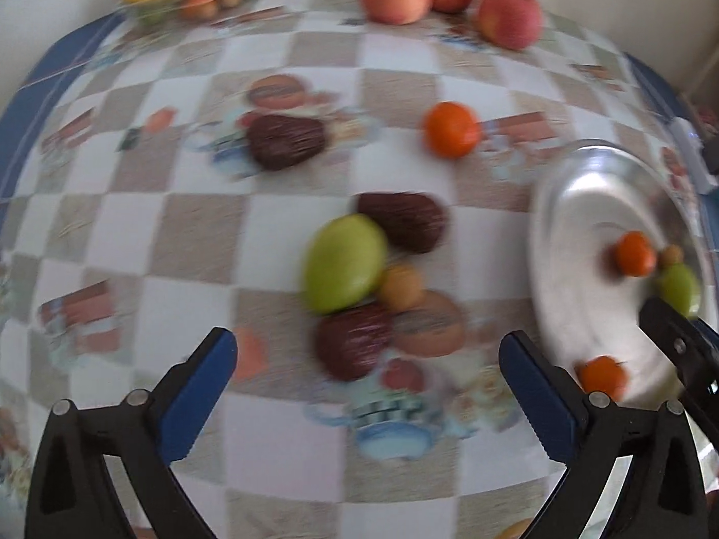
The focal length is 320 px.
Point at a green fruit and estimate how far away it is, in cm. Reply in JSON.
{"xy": [347, 252], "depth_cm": 14.8}
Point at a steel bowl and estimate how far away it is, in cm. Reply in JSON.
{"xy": [595, 194], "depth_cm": 21.2}
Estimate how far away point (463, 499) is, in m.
0.130
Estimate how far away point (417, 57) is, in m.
0.248
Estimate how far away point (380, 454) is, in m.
0.141
